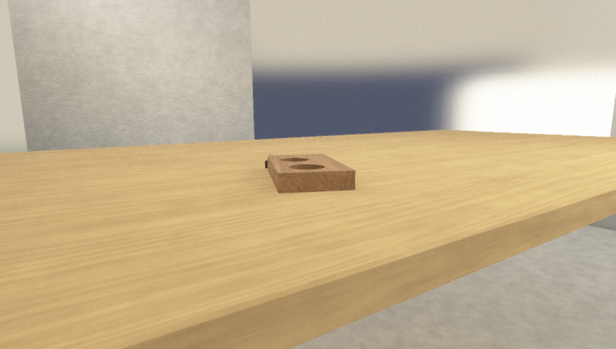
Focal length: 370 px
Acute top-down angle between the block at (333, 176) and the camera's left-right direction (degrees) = 80
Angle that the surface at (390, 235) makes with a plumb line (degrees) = 90
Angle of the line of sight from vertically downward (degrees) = 80
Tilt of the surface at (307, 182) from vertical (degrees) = 0
